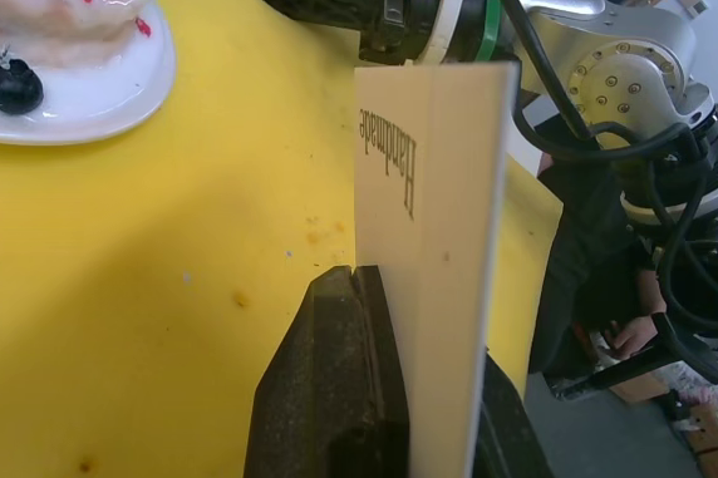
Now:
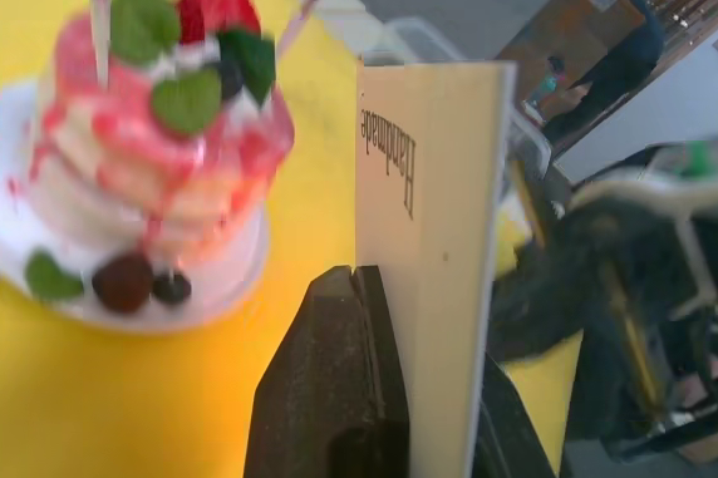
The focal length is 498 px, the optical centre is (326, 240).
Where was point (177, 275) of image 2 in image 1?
[16, 62]
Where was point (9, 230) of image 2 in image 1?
out of view
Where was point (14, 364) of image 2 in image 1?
out of view
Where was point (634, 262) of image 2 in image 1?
moved
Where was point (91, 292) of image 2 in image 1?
out of view
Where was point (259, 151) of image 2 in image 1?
out of view
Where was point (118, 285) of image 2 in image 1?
out of view
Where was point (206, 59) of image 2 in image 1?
out of view
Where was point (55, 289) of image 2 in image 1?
out of view
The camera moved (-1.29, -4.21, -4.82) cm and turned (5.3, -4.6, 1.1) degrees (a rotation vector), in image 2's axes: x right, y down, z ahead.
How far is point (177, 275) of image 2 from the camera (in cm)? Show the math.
In image 1: (16, 62)
Lens distortion: small
With the camera's turn undone = (16, 62) rotated by (-5.3, 4.6, -1.1) degrees = (74, 124)
Parallax in y = 124 - 275 = -151 px
Pixels from centre = 124 - 240 = -116 px
Depth = (focal length * move down - pixels from centre * move ahead) / parallax = (498 * (-4.21) - (-116) * (-4.82)) / (-151) = (-2096.58 - 559.12) / (-151) = -2655.7 / (-151) = 17.6 cm
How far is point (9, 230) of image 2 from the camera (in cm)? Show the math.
In image 1: out of view, so can't triangulate
Depth by eye ~ 15.2 cm
